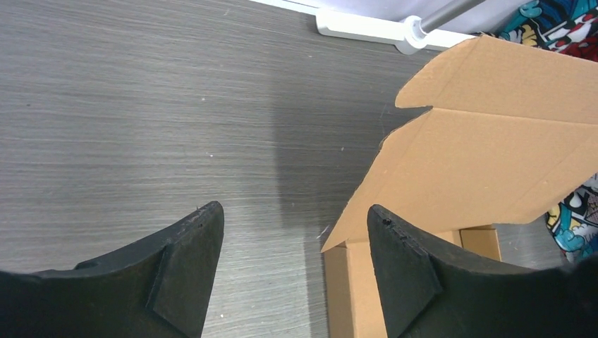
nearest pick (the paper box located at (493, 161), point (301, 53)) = The paper box located at (493, 161)
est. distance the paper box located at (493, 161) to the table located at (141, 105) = 39 cm
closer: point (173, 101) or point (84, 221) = Point (84, 221)
